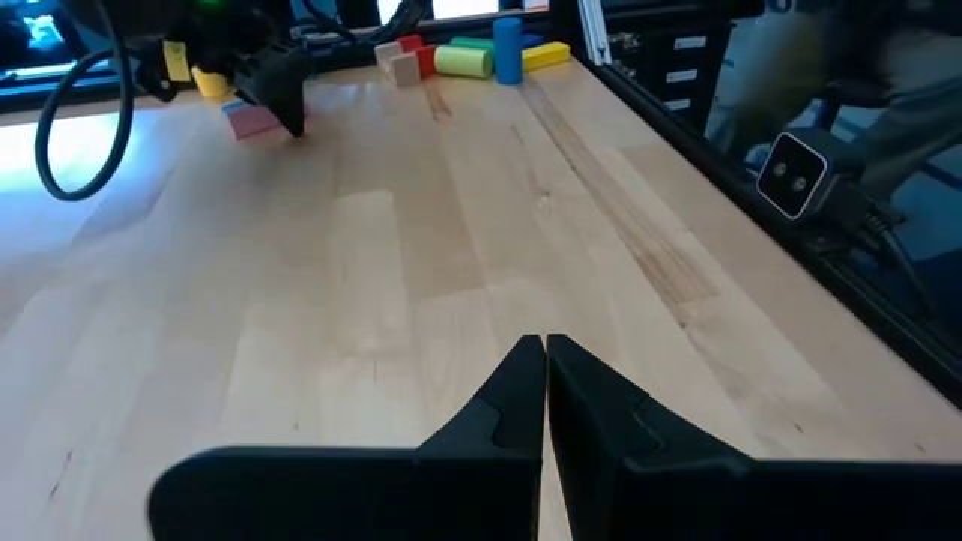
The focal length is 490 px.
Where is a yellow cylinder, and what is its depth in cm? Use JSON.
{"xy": [459, 60], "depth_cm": 52.6}
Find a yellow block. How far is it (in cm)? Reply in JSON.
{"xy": [552, 53], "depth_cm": 54.6}
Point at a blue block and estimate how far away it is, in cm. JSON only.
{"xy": [508, 74], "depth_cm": 50.8}
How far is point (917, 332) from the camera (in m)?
0.232
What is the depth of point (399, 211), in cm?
34.8
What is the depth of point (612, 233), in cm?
31.5
